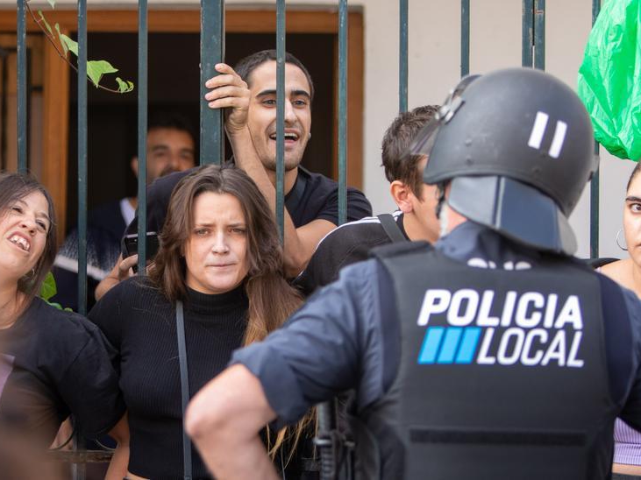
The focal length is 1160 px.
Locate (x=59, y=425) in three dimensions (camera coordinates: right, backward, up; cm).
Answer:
(-67, -293, -48)

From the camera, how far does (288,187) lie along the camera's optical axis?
3380 mm

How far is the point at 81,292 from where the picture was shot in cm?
305

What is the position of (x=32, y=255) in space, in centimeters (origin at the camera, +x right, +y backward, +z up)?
(-73, -289, -4)

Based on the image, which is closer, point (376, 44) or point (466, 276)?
point (466, 276)

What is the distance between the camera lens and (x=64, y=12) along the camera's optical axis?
5.26m

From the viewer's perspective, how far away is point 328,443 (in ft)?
6.96

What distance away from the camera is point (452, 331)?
1937 mm

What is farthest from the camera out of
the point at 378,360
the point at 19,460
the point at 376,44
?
the point at 376,44

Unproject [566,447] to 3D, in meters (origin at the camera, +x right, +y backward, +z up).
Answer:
(0.41, -2.00, -0.35)

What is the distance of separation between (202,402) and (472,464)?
0.46 meters

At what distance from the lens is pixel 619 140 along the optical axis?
2.92 m

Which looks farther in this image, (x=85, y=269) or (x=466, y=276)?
(x=85, y=269)

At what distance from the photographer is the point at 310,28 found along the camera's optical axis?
5389mm

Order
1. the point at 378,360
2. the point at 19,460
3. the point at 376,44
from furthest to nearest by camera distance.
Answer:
the point at 376,44 > the point at 378,360 > the point at 19,460

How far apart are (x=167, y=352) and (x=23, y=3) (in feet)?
3.24

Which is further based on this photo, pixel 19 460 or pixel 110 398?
pixel 110 398

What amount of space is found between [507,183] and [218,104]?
1188 mm

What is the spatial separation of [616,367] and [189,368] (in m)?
1.12

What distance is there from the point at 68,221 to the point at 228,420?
4.58 metres

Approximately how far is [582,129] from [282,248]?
1.06m

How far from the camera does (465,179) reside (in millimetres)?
2050

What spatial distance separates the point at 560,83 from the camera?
2.12m
